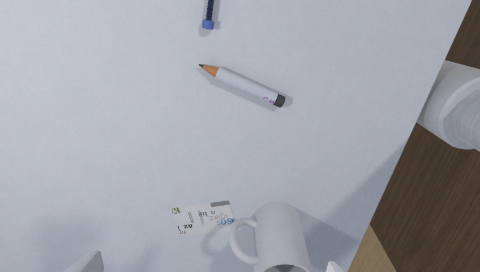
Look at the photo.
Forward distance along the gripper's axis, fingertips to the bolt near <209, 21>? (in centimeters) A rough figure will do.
23
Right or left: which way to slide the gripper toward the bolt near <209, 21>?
left
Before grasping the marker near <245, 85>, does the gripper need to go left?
No
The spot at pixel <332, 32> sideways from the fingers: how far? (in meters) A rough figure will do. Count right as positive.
0.10
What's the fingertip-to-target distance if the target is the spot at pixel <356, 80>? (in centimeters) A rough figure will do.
28
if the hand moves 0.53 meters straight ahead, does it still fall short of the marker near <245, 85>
No
